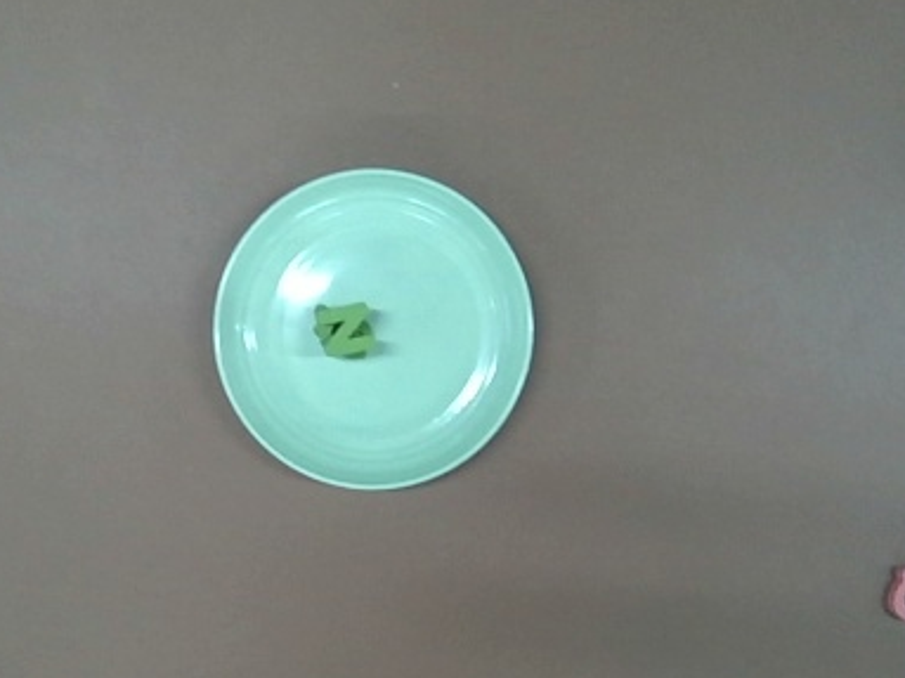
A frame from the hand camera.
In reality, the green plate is 20.1 centimetres wide.
